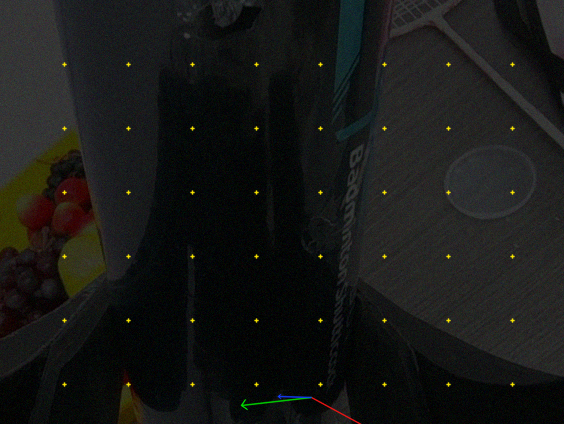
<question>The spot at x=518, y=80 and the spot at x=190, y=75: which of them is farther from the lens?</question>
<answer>spot at x=518, y=80</answer>
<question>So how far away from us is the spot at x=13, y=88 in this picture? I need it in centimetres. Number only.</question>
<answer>63.1</answer>
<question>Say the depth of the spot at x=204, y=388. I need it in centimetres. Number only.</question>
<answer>10.3</answer>
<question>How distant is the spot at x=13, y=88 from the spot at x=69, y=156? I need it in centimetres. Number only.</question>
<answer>17.3</answer>
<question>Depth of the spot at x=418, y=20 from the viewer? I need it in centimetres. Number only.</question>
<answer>50.1</answer>
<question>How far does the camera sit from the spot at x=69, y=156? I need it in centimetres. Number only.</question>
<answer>55.7</answer>
